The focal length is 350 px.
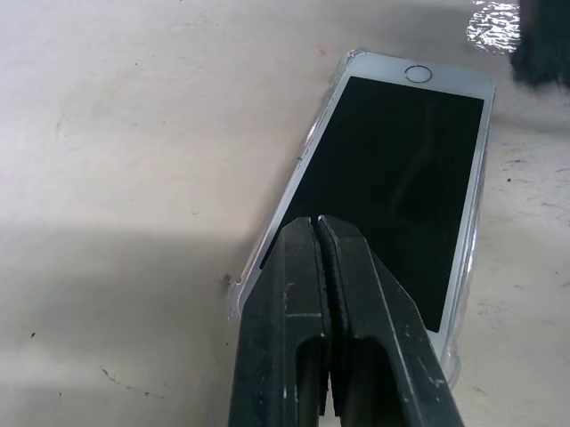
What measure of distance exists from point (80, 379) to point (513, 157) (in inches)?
6.32

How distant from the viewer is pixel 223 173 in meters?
0.131

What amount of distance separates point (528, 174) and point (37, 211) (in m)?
0.177

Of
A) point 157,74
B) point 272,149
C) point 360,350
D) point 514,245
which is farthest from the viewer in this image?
point 157,74

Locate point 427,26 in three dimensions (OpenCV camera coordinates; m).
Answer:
(0.070, -0.094, 0.172)

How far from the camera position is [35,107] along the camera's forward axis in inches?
5.93

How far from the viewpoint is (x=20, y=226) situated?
12.0 cm

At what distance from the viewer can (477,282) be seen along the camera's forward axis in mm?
106

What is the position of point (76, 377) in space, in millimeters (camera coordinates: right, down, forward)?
(-57, 45, 95)

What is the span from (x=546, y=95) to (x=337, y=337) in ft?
0.492

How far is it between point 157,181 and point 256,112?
0.050 m

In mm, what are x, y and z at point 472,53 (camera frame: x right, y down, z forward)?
(86, -74, 160)

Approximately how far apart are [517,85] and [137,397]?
0.182 metres

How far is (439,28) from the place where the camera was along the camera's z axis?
171 mm

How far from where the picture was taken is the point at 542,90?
14.7cm

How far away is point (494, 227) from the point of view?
0.116 meters

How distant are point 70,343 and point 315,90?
129 millimetres

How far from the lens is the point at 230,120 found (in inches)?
5.71

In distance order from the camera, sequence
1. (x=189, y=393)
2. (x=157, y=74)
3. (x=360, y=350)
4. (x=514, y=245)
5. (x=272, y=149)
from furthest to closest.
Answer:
(x=157, y=74) > (x=272, y=149) > (x=514, y=245) > (x=189, y=393) > (x=360, y=350)

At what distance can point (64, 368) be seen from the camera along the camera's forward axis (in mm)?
96

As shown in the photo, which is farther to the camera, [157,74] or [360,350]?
[157,74]

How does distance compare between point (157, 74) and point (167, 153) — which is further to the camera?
point (157, 74)

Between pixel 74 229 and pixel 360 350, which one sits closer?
pixel 360 350
